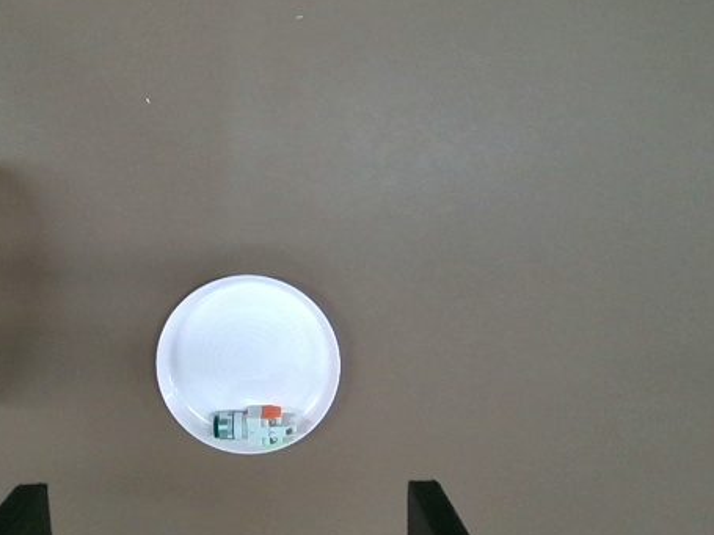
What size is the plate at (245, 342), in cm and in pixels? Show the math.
Actual size ≈ 18.4 cm
Edge pixels: (156, 363), (339, 363)
Size in pixels = 339 - 156 = 183 px
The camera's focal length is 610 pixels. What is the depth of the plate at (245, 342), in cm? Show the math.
Depth = focal length × actual size / size in pixels = 610 × 18.4 / 183 = 61.3 cm
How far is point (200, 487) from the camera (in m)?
0.644
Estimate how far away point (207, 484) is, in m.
0.644
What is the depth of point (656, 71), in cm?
57.6
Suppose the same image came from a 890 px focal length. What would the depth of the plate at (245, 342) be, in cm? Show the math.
Depth = focal length × actual size / size in pixels = 890 × 18.4 / 183 = 89.5 cm
